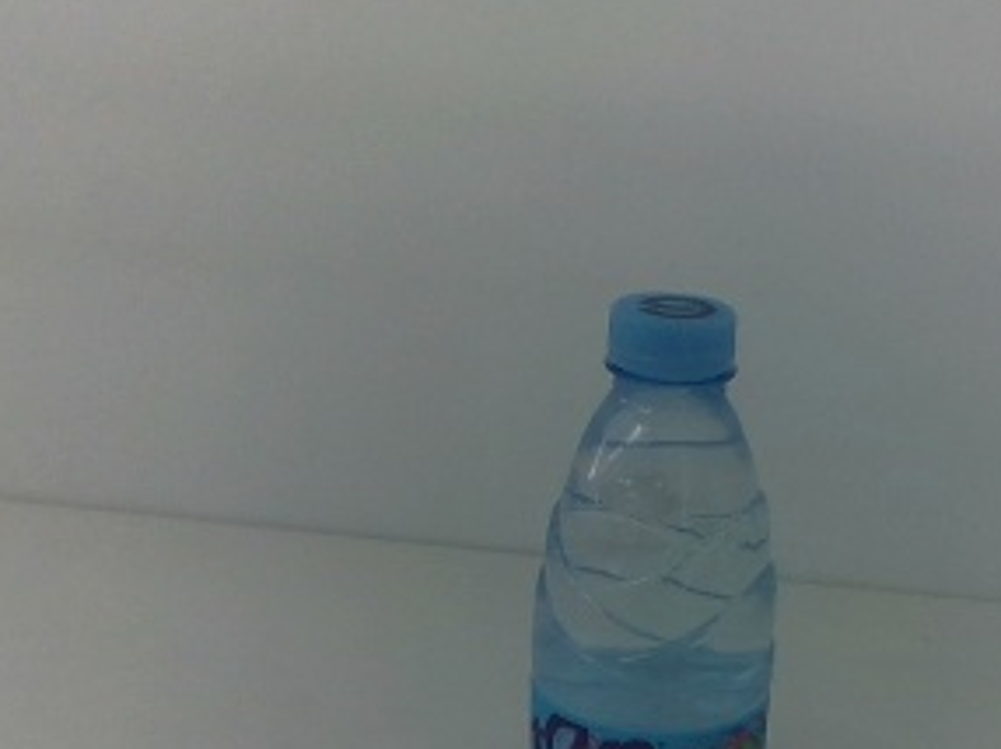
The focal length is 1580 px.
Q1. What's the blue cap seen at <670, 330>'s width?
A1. About 3 cm.

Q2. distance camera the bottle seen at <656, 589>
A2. About 40 cm.

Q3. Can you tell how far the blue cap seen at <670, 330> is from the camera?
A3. About 38 cm.

